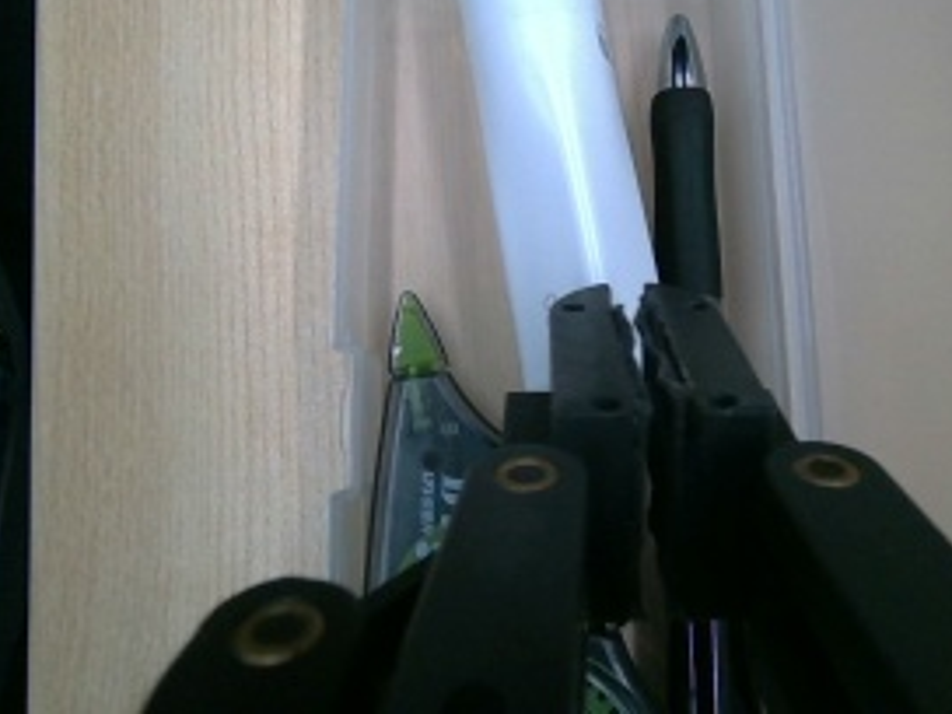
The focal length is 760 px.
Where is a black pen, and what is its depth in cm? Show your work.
Location: (680, 166)
Edge pixels: (657, 159), (713, 156)
Apparent span = √((713 − 657)² + (159 − 156)²) = 56 px
Actual span ≈ 1.0 cm
Distance = focal length × actual span / apparent span = 760 × 1.0 / 56 = 13.6 cm
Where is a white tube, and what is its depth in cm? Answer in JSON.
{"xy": [554, 138], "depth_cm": 10.0}
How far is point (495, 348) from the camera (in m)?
0.136
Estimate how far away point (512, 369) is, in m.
0.136
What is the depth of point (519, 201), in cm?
10.4
